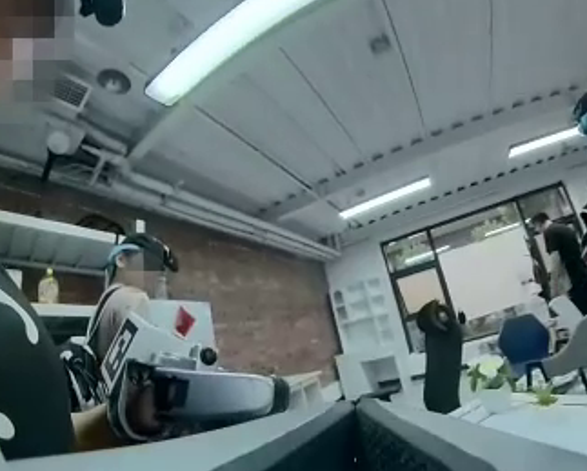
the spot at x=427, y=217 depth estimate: 434.3 cm
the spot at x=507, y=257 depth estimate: 362.8 cm
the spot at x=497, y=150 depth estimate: 301.9 cm
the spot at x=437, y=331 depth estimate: 112.5 cm
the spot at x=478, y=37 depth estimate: 159.4 cm
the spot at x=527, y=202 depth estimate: 357.1 cm
